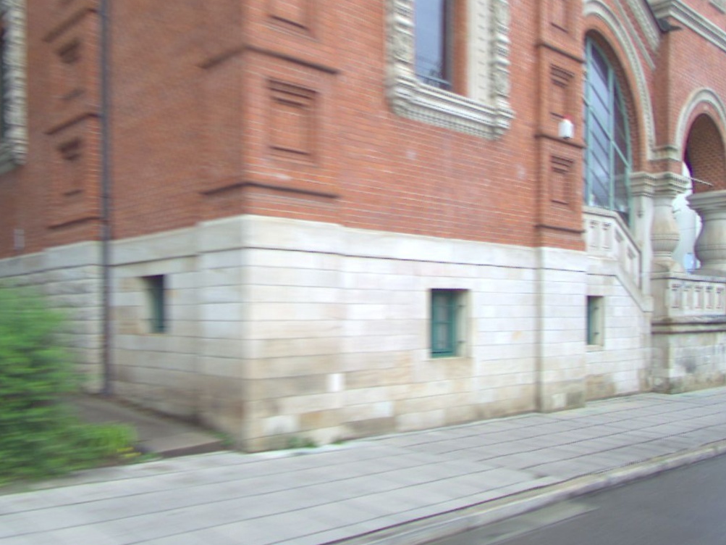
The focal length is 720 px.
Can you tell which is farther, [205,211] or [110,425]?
[205,211]

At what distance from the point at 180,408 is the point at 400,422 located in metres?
2.96

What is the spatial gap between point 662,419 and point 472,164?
4723 mm

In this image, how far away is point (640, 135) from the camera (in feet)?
54.7

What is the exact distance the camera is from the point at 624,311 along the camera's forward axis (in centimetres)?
1546

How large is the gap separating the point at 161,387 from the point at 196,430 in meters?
1.29

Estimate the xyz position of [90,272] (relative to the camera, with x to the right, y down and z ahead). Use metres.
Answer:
(-3.92, -0.03, 9.89)

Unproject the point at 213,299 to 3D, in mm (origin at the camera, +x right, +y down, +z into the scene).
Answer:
(-1711, 293, 8123)

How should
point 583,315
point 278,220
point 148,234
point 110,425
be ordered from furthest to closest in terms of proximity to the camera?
point 583,315 > point 148,234 > point 278,220 > point 110,425

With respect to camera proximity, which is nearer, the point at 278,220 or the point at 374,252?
the point at 278,220

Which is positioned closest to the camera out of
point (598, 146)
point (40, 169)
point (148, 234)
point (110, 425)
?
point (110, 425)

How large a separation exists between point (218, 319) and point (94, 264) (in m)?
2.92

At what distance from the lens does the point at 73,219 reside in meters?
10.3

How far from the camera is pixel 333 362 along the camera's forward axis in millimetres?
8663

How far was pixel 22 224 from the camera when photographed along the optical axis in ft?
39.0

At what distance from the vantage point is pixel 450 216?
428 inches

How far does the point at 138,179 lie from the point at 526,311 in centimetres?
656

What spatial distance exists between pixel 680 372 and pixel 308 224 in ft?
36.7

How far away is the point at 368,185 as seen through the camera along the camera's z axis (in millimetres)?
9515

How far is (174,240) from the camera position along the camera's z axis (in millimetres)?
8856

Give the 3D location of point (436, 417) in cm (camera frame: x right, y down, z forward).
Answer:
(100, 196, 1043)

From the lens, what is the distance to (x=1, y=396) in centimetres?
575

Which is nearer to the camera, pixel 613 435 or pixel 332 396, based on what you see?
pixel 332 396
